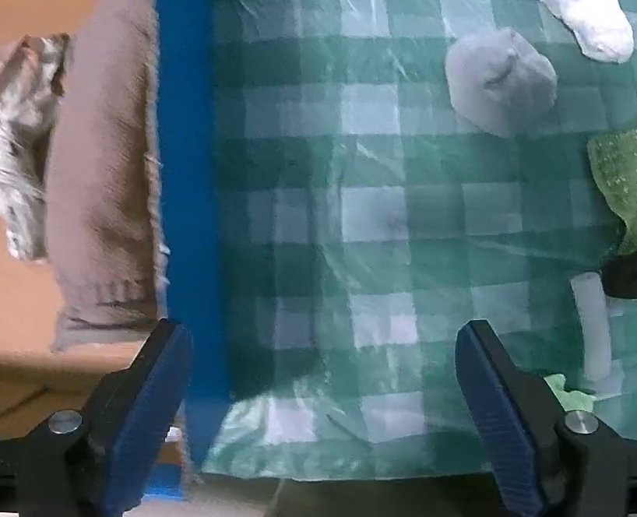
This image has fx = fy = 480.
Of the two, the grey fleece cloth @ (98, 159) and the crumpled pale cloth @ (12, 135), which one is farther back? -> the crumpled pale cloth
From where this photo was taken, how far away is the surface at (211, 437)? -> ~209mm
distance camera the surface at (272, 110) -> ~263mm
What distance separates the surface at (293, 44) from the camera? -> ~260mm
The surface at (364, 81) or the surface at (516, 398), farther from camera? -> the surface at (364, 81)
